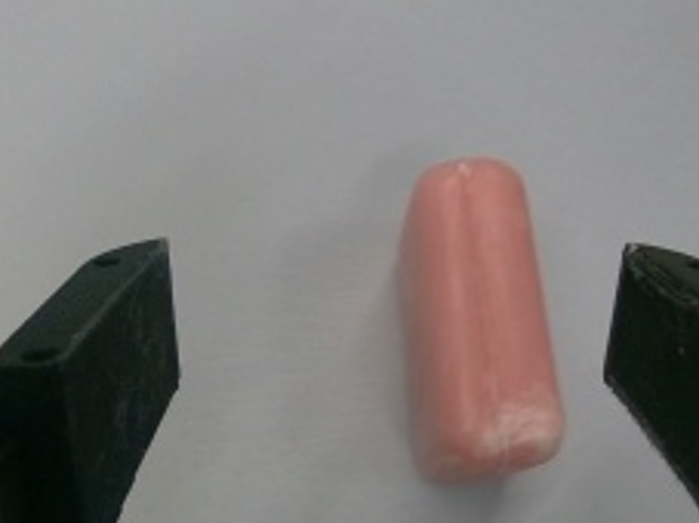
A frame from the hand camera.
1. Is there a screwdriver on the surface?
No, there isn't.
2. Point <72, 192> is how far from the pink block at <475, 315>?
14.4 cm
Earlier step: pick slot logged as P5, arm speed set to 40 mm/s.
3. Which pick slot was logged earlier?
The logged pick slot was P5.
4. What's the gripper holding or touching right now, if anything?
Nothing.
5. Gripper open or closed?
Open.
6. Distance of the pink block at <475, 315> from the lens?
15.4 cm
